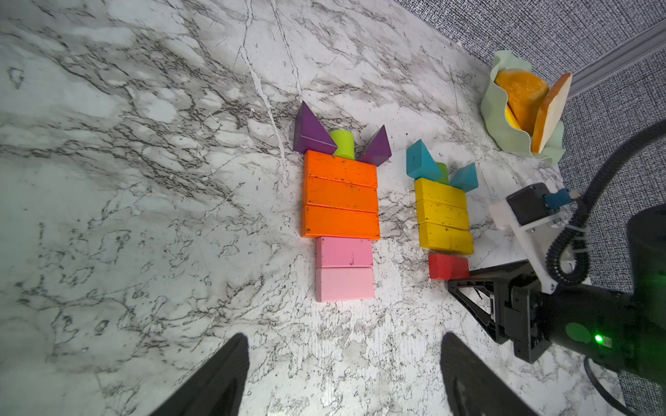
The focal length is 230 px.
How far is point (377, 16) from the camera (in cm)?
38.5
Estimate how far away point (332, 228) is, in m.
0.236
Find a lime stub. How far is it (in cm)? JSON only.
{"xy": [342, 144], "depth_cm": 26.7}
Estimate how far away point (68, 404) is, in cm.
14.2
